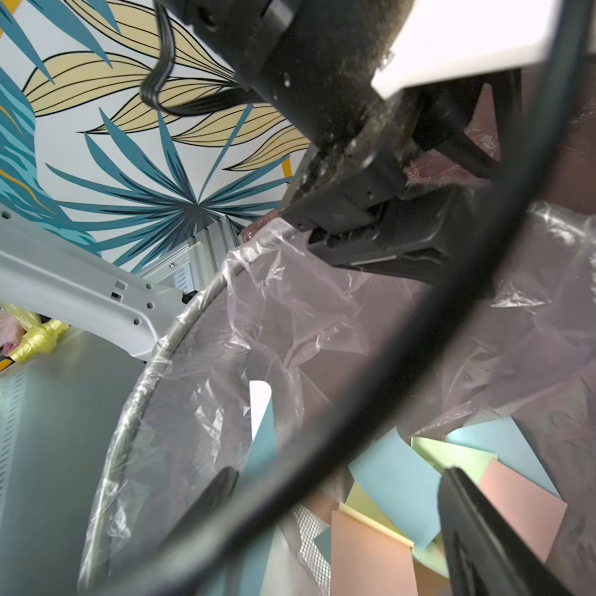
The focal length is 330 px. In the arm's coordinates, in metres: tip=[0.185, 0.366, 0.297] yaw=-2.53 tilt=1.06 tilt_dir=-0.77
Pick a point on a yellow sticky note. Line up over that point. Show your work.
Yellow sticky note: pixel (447, 456)
Spot straight below the gripper: (418, 506)
Gap right in the image ≈ 0.023 m
Gap up in the image ≈ 0.033 m
Image right, in the arm's axes = (cos(yaw), sin(yaw)) = (cos(-2.53), sin(-2.53)) = (-0.819, -0.574)
Image up, in the arm's axes = (-sin(yaw), cos(yaw)) = (0.574, -0.819)
Move = gap right × image right + gap up × image up = 0.023 × (-0.819, -0.574) + 0.033 × (0.574, -0.819) = (0.000, -0.040) m
Target = tip + move = (0.185, 0.366) + (0.000, -0.040) = (0.185, 0.326) m
Distance to move = √(0.000² + (-0.040)²) = 0.040 m
Lined up already (within 0.02 m)? 0.040 ≥ 0.02, so no
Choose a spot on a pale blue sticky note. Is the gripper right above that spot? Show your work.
Pale blue sticky note: pixel (394, 475)
Spot straight below the gripper: (418, 506)
Gap right in the image ≈ -0.017 m
Gap up in the image ≈ 0.019 m
Image right, in the arm's axes = (cos(yaw), sin(yaw)) = (cos(-2.53), sin(-2.53)) = (-0.819, -0.574)
Image up, in the arm's axes = (-sin(yaw), cos(yaw)) = (0.574, -0.819)
Move = gap right × image right + gap up × image up = -0.017 × (-0.819, -0.574) + 0.019 × (0.574, -0.819) = (0.025, -0.006) m
Target = tip + move = (0.185, 0.366) + (0.025, -0.006) = (0.210, 0.360) m
Distance to move = √(0.025² + (-0.006)²) = 0.026 m
Lined up (within 0.02 m)? 0.026 ≥ 0.02, so no
